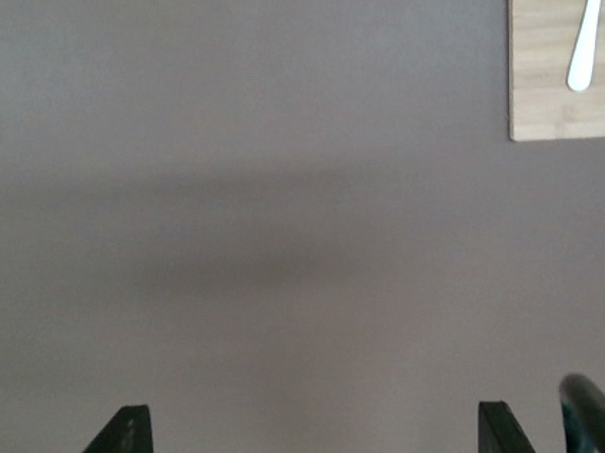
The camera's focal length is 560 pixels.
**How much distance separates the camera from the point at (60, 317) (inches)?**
27.4

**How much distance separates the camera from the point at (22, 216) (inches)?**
26.3

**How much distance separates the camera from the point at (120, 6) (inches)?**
23.4

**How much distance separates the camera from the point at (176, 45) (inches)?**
23.5

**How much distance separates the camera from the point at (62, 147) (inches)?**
25.3

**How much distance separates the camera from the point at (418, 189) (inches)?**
23.7

